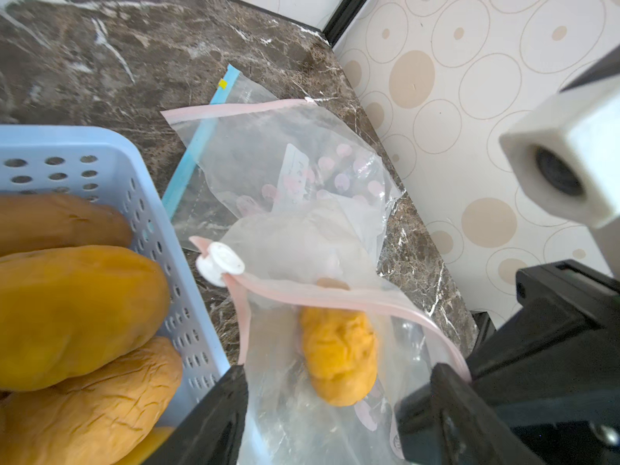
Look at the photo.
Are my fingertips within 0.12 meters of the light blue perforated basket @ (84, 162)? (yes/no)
No

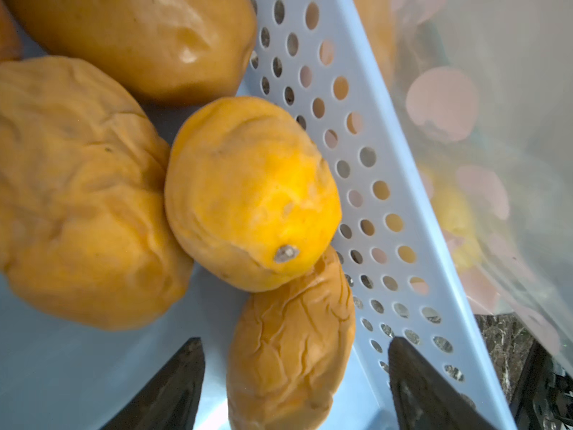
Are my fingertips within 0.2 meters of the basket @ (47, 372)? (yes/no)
Yes

